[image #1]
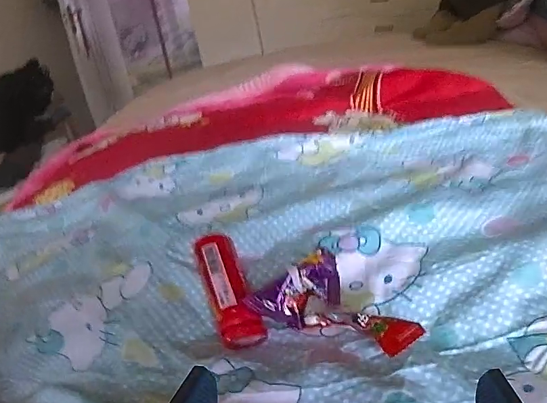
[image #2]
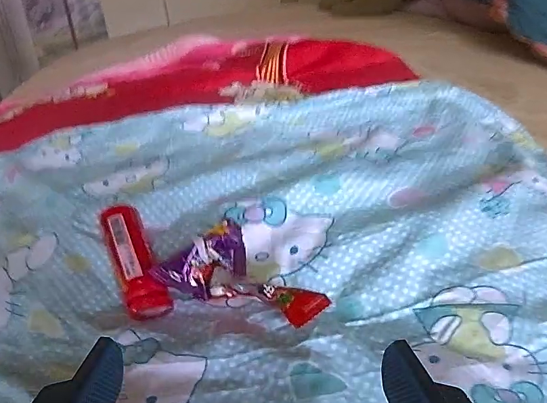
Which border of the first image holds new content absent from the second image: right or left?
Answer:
Left
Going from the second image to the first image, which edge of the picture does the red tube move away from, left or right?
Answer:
Left
